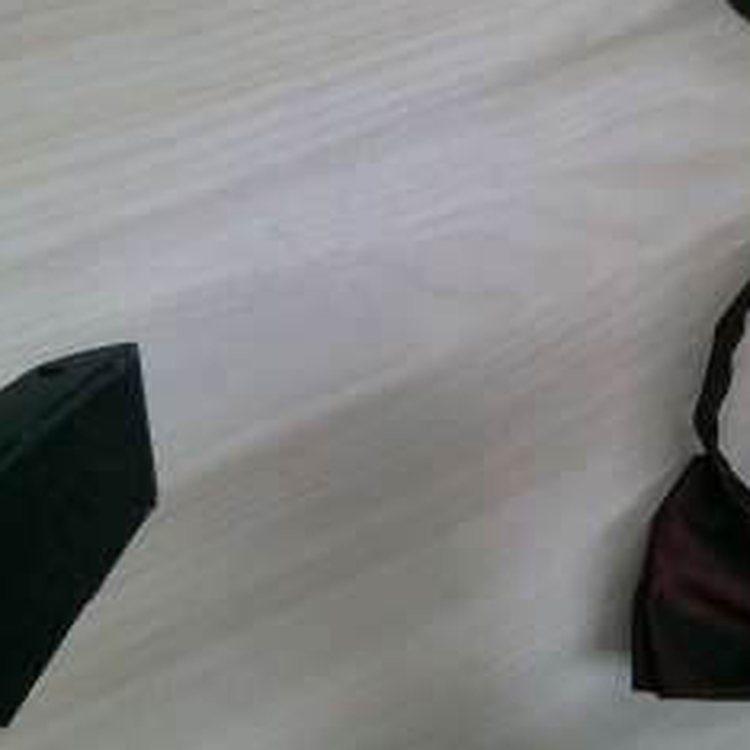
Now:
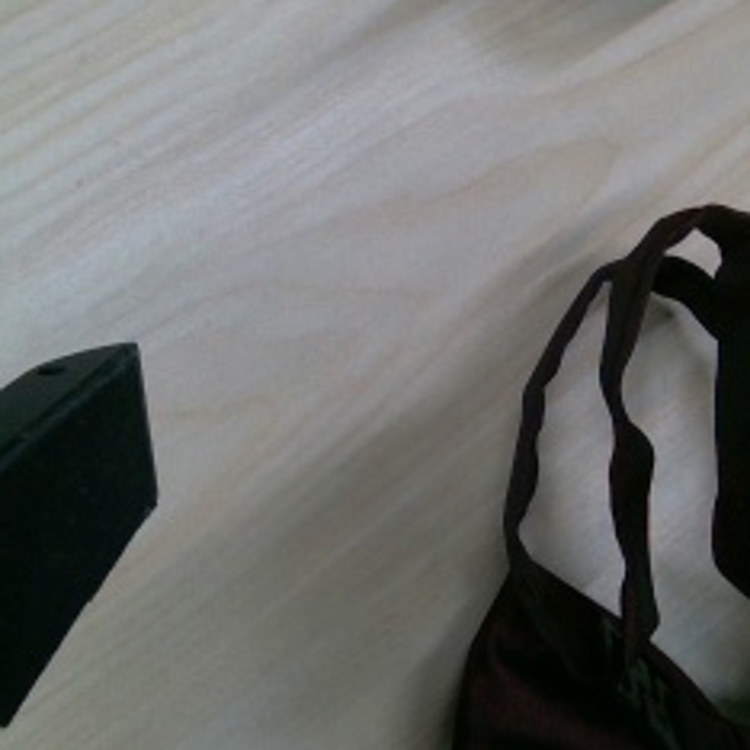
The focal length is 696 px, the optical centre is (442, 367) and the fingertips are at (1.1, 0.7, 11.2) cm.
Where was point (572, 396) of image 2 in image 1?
out of view
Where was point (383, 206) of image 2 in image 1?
[621, 165]
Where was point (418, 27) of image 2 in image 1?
[664, 40]
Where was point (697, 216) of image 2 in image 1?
out of view
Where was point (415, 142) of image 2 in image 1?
[653, 122]
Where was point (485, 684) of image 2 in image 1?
[670, 538]
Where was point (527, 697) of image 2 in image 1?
[708, 554]
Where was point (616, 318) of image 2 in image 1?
out of view
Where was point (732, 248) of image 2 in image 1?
out of view
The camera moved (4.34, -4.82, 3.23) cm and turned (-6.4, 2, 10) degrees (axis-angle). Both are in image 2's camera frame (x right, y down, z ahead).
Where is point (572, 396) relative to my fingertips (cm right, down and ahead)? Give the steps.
Match in image 1: out of view, so can't triangulate
Estimated depth: about 15.1 cm
Right of the camera = (x - centre x) * depth / focal length = (572 - 442) * 15.1 / 696 = 2.8 cm
Down from the camera = (y - centre y) * depth / focal length = (396 - 367) * 15.1 / 696 = 0.6 cm
Offset = (right, down, depth) - fingertips = (2.8, 0.6, 15.1) - (1.1, 0.7, 11.2) = (1.7, -0.1, 3.9) cm
If I closed now, would that point be between the fingertips? no
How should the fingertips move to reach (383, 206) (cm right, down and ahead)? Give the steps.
Match in image 1: (621, 165)
Lens distortion: small
With the camera's turn undone = (621, 165) rotated by (6.4, -2, -10) degrees = (557, 52)
Shift in x = 557 - 383 = 174 px
Pixels from centre = 557 - 442 = 115 px
Depth = (focal length * move right - pixels from centre * move ahead) / shift = (696 * 4.34 - 115 * 3.23) / 174 = (3020.64 - 371.45) / 174 = 2649.19 / 174 = 15.2 cm
Right of the camera = (x - centre x) * depth / focal length = (383 - 442) * 15.2 / 696 = -1.3 cm
Down from the camera = (y - centre y) * depth / focal length = (206 - 367) * 15.2 / 696 = -3.5 cm
Offset = (right, down, depth) - fingertips = (-1.3, -3.5, 15.2) - (1.1, 0.7, 11.2) = (-2.4, -4.2, 4.0) cm
If I closed now, would that point be between the fingertips? no
